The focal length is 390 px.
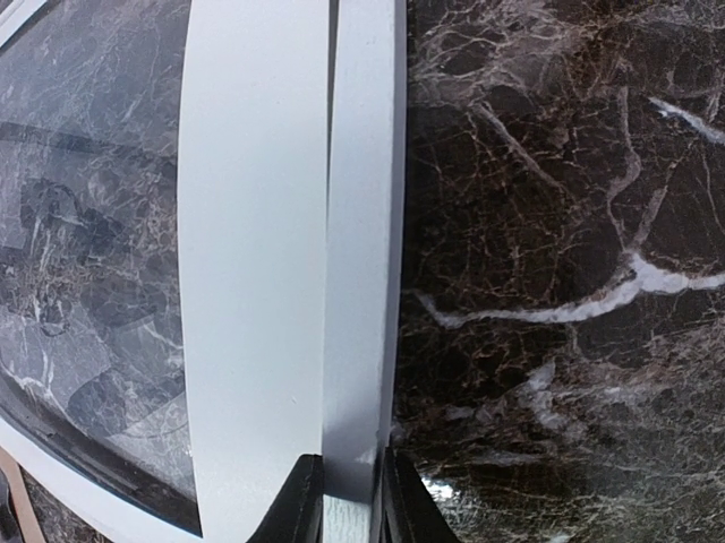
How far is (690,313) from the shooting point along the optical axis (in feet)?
0.25

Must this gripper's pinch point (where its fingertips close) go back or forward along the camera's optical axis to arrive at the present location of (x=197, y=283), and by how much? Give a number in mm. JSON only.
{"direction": "forward", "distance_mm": 27}

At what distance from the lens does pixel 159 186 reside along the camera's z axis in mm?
126

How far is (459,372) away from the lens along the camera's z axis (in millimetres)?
97

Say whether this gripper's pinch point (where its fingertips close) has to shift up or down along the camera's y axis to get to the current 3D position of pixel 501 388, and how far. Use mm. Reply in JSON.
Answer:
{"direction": "up", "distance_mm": 22}

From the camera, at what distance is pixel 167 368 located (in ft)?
0.43

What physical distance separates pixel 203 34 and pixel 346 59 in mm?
70

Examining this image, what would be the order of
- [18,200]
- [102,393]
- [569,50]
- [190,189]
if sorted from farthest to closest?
[18,200] > [102,393] > [190,189] > [569,50]

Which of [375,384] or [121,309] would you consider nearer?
[375,384]

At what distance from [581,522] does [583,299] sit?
69mm

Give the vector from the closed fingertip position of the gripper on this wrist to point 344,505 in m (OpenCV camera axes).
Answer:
(-0.002, 0.013, 0.001)

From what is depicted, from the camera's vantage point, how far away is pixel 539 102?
3.36 inches

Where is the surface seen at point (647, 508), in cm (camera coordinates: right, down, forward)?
(8.9, 7.2, 7.9)

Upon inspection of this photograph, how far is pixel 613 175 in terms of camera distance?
0.08 m

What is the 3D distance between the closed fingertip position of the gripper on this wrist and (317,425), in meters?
0.02

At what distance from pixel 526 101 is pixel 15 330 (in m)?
0.29

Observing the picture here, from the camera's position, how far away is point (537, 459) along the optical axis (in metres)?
0.09

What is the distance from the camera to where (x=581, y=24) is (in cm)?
7.9

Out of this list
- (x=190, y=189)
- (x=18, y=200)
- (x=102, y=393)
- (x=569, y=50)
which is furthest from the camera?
(x=18, y=200)

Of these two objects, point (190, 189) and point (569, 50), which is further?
point (190, 189)

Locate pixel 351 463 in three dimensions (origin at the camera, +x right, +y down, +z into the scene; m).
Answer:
(0.000, 0.050, 0.093)

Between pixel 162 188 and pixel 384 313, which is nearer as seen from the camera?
pixel 384 313

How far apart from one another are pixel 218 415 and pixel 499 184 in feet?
0.37

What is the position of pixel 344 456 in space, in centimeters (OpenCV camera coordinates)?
(-0.2, 4.8, 9.3)

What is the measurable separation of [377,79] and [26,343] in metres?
0.24

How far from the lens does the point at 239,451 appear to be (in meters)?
0.12

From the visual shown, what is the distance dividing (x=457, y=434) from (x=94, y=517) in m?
0.20
